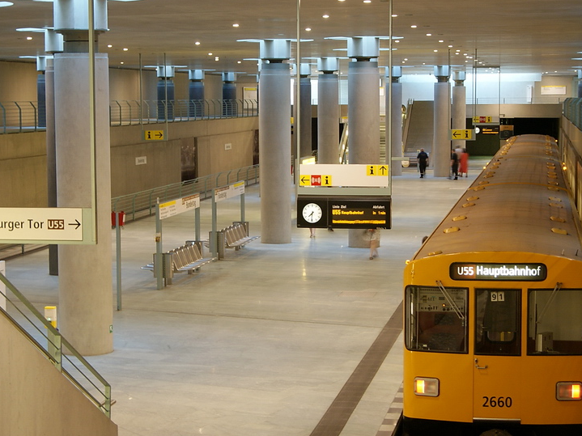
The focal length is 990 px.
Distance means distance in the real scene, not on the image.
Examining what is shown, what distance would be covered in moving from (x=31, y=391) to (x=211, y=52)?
1064 inches

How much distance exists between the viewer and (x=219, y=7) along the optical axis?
1679cm

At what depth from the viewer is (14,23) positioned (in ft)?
66.4

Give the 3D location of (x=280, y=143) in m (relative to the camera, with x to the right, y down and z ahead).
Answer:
(-0.30, -2.09, 27.80)

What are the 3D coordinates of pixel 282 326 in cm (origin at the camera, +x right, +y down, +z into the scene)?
(-16, 200, 1816)

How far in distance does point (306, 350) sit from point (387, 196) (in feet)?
9.50

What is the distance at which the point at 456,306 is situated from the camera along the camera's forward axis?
9.67 m

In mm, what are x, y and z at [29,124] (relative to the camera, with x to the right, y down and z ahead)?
(-10148, -3616, 38085)

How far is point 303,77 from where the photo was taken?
43.8 metres

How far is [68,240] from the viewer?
9.35 m

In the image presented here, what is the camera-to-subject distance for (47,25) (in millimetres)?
20614

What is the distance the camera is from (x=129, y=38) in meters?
25.8

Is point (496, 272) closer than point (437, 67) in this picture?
Yes

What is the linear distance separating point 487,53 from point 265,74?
1255 centimetres

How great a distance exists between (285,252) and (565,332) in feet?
58.0

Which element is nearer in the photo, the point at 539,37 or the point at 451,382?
the point at 451,382

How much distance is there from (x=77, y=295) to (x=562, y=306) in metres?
8.84

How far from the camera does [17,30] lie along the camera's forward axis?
73.1 ft

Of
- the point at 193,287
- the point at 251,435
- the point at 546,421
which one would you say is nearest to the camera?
the point at 546,421

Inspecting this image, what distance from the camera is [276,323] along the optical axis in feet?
60.2

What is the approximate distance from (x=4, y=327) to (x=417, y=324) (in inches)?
163

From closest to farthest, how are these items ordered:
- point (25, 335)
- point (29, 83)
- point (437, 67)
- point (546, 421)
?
point (25, 335)
point (546, 421)
point (29, 83)
point (437, 67)

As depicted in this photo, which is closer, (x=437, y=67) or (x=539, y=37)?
(x=539, y=37)
